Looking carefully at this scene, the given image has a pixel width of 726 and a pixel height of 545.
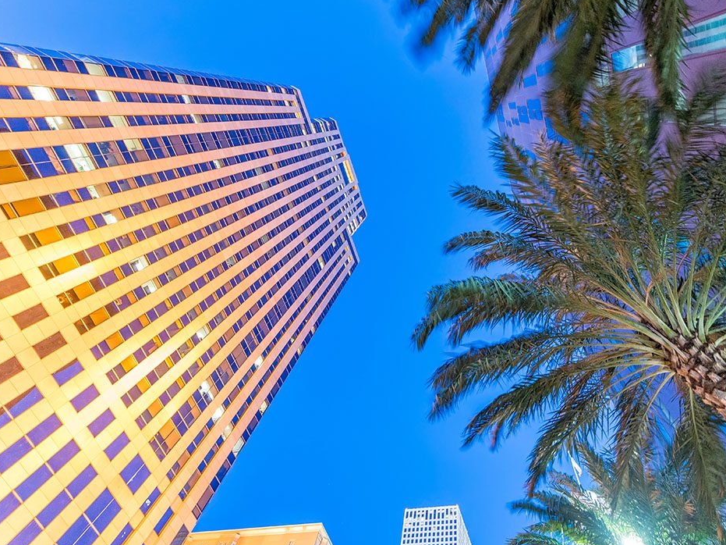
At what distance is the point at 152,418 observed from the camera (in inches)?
1054

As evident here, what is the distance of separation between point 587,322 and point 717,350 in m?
2.27

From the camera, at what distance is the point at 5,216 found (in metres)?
20.8

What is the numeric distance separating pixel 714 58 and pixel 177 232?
1440 inches

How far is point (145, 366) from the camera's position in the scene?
27.0 meters

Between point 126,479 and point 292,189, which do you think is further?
point 292,189

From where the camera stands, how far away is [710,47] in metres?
11.1

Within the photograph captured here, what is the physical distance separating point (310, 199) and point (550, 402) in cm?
6348

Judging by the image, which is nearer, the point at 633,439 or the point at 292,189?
the point at 633,439

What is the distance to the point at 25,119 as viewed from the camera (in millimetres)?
23414

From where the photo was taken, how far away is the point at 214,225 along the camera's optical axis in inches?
1531

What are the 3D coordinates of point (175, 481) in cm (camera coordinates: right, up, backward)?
(-1355, -1510, -2743)

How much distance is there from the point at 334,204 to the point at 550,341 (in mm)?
74684

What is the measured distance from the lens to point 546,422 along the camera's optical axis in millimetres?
8086

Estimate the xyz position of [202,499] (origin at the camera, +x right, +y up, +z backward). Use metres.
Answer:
(-12.51, -17.75, -29.61)

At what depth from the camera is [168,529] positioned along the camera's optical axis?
85.6ft

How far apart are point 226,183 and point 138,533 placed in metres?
33.0

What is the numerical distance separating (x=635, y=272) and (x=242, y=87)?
60.3 meters

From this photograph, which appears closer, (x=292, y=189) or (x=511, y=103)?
(x=511, y=103)

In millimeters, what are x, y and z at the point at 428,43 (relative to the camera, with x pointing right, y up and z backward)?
(1143, 3949, -5954)

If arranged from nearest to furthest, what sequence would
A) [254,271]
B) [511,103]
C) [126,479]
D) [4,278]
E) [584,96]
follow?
1. [584,96]
2. [4,278]
3. [126,479]
4. [511,103]
5. [254,271]

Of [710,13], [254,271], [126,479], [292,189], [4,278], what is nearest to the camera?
[710,13]

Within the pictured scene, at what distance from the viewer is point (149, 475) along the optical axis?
25620 millimetres
